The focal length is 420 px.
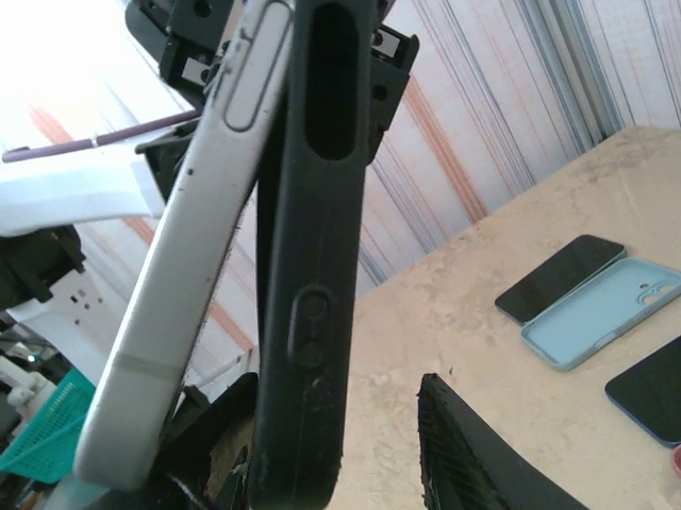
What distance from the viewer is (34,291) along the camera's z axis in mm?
410

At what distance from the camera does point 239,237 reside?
2.537 feet

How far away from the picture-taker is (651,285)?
41.4 centimetres

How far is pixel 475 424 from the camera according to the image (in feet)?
0.24

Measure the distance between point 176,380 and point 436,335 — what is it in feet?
1.70

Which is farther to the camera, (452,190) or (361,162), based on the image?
(452,190)

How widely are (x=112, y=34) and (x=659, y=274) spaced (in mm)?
790

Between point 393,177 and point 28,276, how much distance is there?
55.8cm

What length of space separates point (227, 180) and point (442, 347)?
1.657ft

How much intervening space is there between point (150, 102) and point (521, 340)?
0.65m

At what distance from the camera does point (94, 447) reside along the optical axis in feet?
0.20

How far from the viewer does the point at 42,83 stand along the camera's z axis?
65.0 centimetres

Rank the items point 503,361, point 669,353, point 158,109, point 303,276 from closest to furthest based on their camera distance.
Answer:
point 303,276 → point 669,353 → point 503,361 → point 158,109

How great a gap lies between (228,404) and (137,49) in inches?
28.44

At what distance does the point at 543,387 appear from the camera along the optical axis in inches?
15.71

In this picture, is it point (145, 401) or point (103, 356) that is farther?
point (103, 356)

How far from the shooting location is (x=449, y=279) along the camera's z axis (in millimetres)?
638

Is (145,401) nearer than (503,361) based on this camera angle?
Yes

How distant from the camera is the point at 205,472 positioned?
6.8cm

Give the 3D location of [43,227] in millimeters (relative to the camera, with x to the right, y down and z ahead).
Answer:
(-258, -21, 363)

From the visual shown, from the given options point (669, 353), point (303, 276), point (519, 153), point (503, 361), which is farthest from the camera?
point (519, 153)

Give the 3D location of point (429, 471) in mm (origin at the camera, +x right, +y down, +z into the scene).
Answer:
(19, 47, 89)

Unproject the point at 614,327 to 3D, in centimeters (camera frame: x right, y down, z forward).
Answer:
(26.6, 7.3, 40.0)
